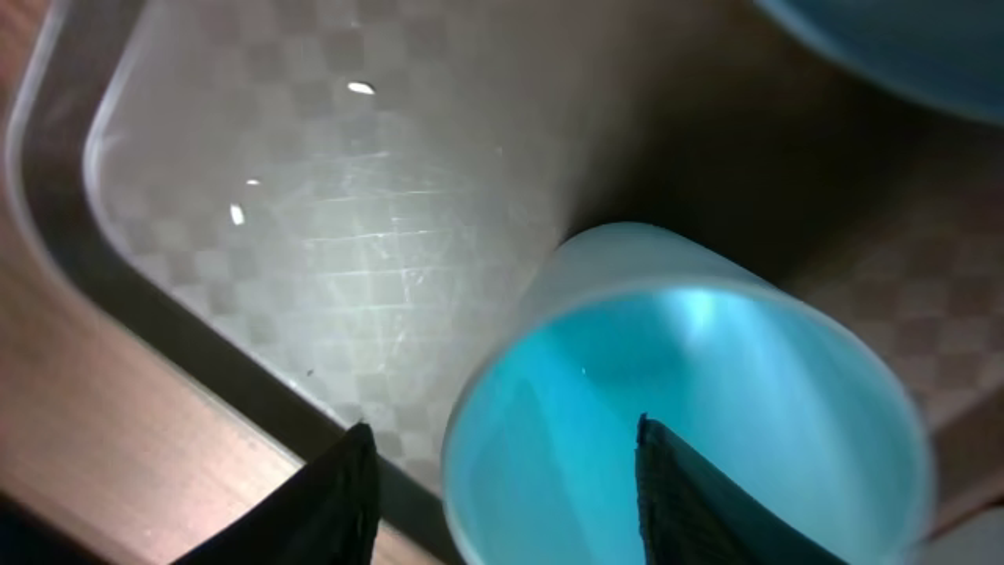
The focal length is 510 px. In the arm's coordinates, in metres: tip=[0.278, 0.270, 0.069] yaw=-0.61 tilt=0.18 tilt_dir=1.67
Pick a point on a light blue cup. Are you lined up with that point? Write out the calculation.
Light blue cup: pixel (689, 391)
Going straight down, the gripper lands at: (496, 467)
Offset right in the picture ≈ 0.052 m
Offset up in the picture ≈ -0.016 m, after correcting for the viewing angle (in raw pixels, the point is above the landing spot)
Picture right, in the arm's axes = (cos(yaw), sin(yaw)) = (cos(-0.61), sin(-0.61)) = (0.820, -0.573)
Picture up, in the arm's axes = (-sin(yaw), cos(yaw)) = (0.573, 0.820)
Move = offset right · picture right + offset up · picture up = 0.052 · (0.820, -0.573) + (-0.016) · (0.573, 0.820) = (0.033, -0.043) m
Goal = tip + move = (0.278, 0.270) + (0.033, -0.043) = (0.311, 0.227) m
Distance to move = √(0.033² + (-0.043)²) = 0.054 m
Lined up (within 0.02 m)? 0.054 ≥ 0.02, so no
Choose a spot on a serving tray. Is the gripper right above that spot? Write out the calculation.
Serving tray: pixel (314, 204)
Going straight down, the gripper lands at: (496, 467)
Offset right in the picture ≈ -0.069 m
Offset up in the picture ≈ 0.036 m
Picture right, in the arm's axes = (cos(yaw), sin(yaw)) = (cos(-0.61), sin(-0.61)) = (0.820, -0.573)
Picture up, in the arm's axes = (-sin(yaw), cos(yaw)) = (0.573, 0.820)
Move = offset right · picture right + offset up · picture up = -0.069 · (0.820, -0.573) + 0.036 · (0.573, 0.820) = (-0.036, 0.069) m
Goal = tip + move = (0.278, 0.270) + (-0.036, 0.069) = (0.242, 0.339) m
Distance to move = √((-0.036)² + 0.069²) = 0.078 m
Lined up (within 0.02 m)? 0.078 ≥ 0.02, so no
